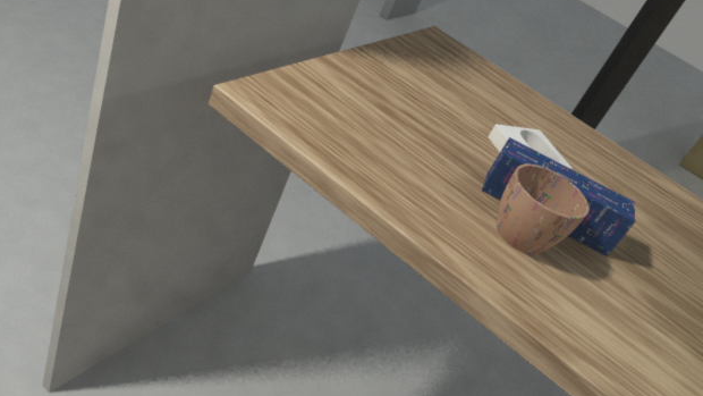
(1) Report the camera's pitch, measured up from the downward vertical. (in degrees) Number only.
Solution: 55
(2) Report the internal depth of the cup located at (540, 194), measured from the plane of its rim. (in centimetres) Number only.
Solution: 6.7
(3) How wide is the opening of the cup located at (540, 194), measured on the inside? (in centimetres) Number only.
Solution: 8.2
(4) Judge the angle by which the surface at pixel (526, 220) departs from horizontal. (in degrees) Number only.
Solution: 83
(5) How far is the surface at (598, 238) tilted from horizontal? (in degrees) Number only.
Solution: 90
